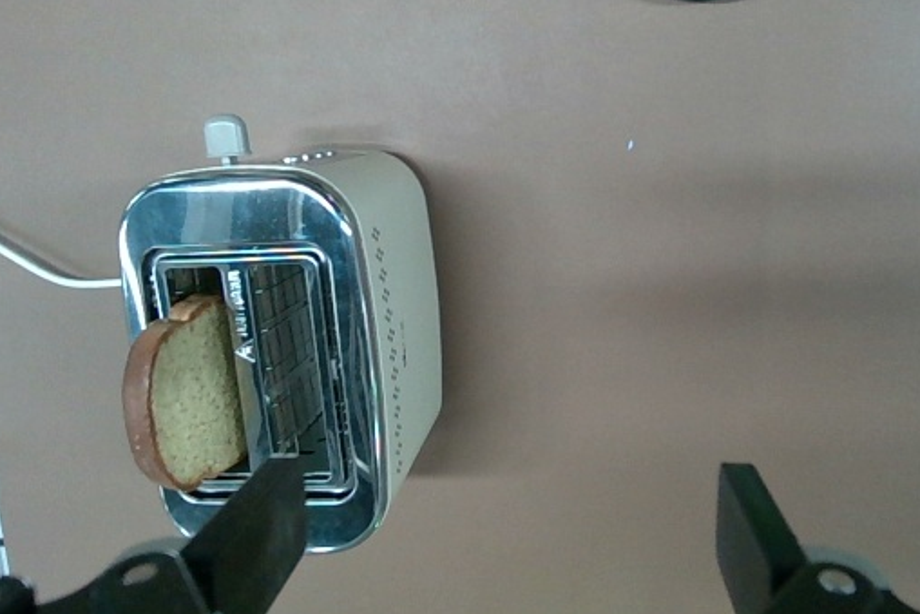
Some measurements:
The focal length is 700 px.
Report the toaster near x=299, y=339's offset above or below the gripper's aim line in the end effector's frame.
The gripper should go 27 millimeters down.
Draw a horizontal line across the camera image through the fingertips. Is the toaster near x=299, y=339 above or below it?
In the camera image, the toaster near x=299, y=339 is above the fingertips.
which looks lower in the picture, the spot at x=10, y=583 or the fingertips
In the picture, the spot at x=10, y=583 appears lower than the fingertips.
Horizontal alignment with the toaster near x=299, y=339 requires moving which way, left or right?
From what I can see, left.
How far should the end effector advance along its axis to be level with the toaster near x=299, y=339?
Close to 274 millimeters.
